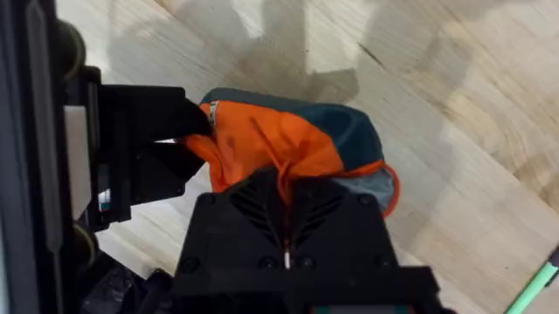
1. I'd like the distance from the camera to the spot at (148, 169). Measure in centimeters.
22.5 centimeters
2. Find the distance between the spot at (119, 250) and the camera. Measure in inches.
18.5 inches
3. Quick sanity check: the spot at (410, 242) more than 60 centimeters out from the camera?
no
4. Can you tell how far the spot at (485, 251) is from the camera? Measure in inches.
13.8 inches
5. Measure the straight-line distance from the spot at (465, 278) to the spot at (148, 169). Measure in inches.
14.4 inches
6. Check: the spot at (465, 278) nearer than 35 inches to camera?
yes
